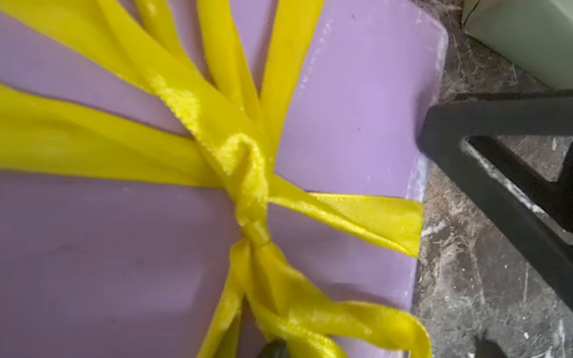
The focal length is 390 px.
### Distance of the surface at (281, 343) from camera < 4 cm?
Nope

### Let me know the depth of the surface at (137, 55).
9.0 cm

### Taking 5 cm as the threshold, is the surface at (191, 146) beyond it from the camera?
Yep

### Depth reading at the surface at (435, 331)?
22.4 cm

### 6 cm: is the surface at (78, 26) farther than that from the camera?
Yep

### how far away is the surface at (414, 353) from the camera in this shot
11.6 cm

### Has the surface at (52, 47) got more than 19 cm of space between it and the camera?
Nope

